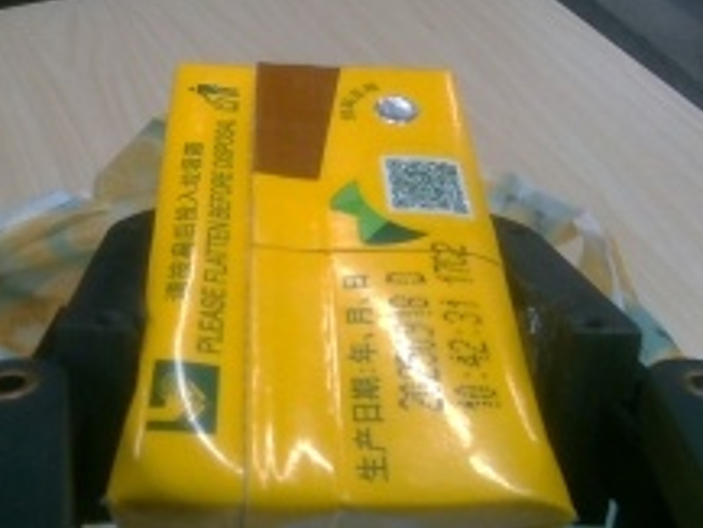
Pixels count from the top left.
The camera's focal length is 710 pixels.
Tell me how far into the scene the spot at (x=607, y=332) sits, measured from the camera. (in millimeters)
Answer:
76 mm
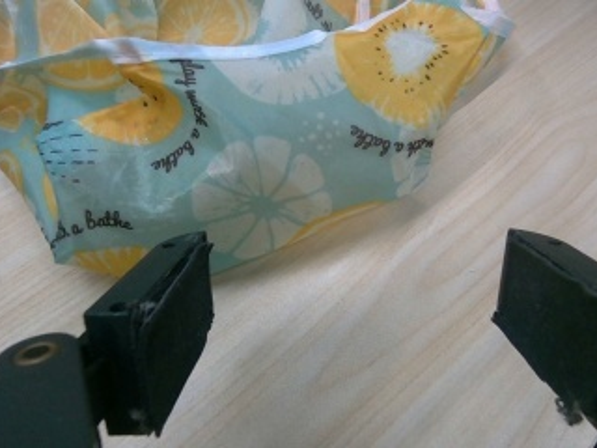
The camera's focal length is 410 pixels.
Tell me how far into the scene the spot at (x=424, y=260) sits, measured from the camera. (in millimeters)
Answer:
141 mm
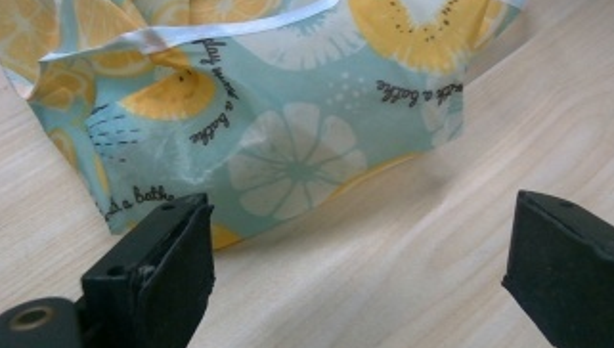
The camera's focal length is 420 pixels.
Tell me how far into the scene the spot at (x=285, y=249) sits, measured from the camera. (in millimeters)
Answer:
148 mm
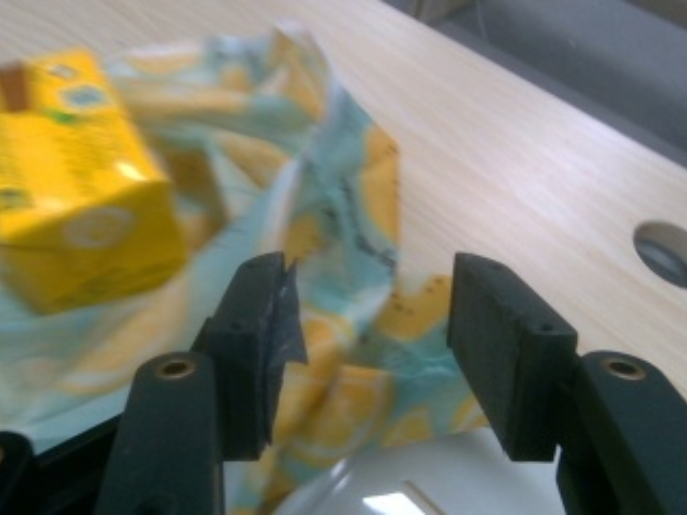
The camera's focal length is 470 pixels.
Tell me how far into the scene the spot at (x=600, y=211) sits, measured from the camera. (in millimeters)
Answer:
290 mm
